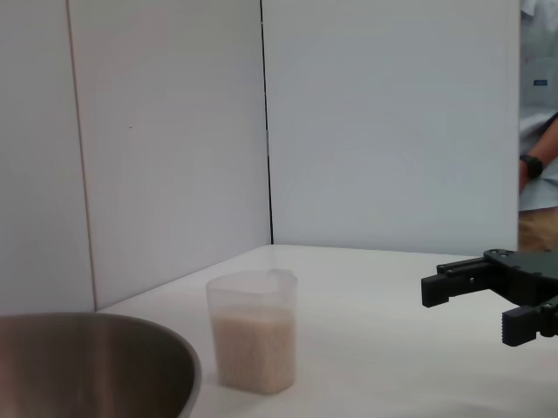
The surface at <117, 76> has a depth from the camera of 63 cm.
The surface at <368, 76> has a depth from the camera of 83 cm.
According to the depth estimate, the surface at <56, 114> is 56 cm from the camera.
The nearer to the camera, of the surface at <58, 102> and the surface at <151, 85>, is the surface at <58, 102>.
